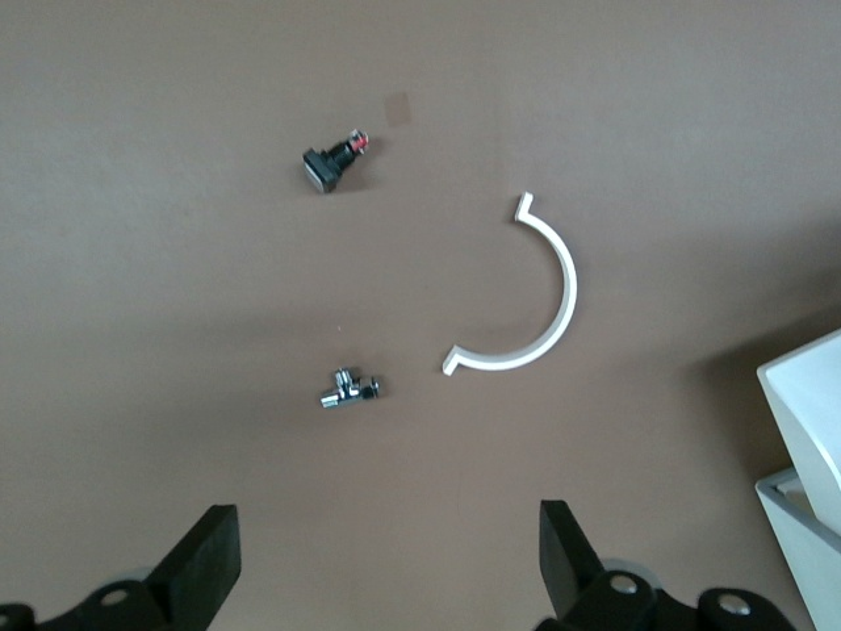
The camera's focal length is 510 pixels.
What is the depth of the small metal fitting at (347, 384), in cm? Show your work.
Actual size ≈ 3.6 cm
Endpoints: (344, 369), (351, 402)
Size in pixels = √((351 - 344)² + (402 - 369)²) = 34 px
Depth = focal length · actual size / size in pixels = 510 · 3.6 / 34 = 54.0 cm
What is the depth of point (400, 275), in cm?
51.8
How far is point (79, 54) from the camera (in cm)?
48.4
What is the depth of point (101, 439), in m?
0.560
